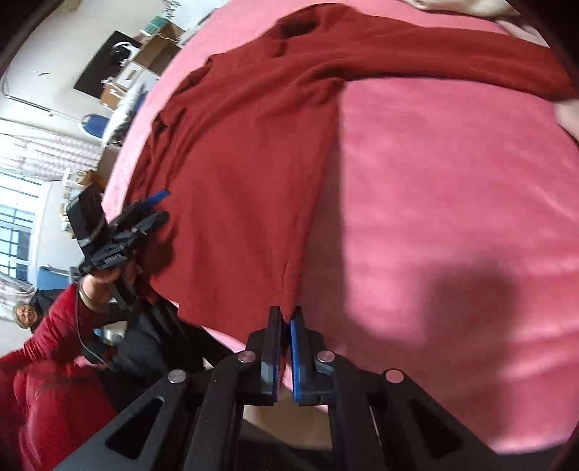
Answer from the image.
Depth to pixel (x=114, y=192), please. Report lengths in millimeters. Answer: 623 mm
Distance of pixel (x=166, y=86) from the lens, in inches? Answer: 23.2 in
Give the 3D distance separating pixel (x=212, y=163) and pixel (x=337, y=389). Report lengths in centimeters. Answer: 25.5 cm
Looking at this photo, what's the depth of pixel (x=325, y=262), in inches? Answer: 6.4 in
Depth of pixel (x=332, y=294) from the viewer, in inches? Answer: 6.1 in
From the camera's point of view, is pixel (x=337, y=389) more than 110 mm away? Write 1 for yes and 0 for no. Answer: 0
